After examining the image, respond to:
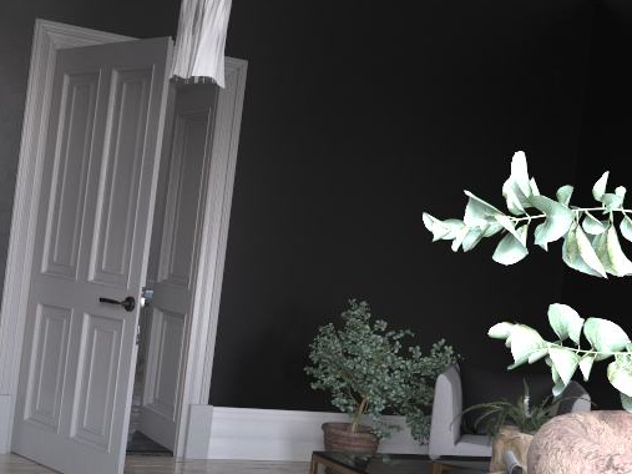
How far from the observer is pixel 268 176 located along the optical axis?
7.13 meters

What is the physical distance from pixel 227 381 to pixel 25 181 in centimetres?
183

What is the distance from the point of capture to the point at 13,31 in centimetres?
625

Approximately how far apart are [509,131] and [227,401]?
112 inches

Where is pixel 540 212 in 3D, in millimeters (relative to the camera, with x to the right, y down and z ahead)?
(1631, -177, 8277)

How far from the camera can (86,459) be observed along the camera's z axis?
19.0 feet

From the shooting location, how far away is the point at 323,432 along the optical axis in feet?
24.2

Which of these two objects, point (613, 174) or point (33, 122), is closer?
point (33, 122)

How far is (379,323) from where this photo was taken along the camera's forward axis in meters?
6.97

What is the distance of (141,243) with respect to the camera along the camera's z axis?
18.5 feet

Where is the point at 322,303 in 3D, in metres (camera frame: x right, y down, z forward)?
(0.04, 0.44, 7.37)

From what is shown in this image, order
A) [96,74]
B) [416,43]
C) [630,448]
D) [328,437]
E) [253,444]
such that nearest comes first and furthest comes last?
[630,448] < [96,74] < [328,437] < [253,444] < [416,43]

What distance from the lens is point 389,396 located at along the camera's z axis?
257 inches

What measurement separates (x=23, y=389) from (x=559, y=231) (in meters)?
6.14

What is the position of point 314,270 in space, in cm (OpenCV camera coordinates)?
(-1, 22, 733)

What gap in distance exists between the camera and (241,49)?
6993 mm

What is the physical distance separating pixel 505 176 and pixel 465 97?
66cm

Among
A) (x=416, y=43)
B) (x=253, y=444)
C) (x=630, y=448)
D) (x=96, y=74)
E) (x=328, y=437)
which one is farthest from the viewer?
(x=416, y=43)

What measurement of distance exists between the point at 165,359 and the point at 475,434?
2192 millimetres

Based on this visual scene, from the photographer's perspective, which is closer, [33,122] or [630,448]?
[630,448]

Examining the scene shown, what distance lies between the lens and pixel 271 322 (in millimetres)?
7180

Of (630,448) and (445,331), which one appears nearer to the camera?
(630,448)

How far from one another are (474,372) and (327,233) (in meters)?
1.49
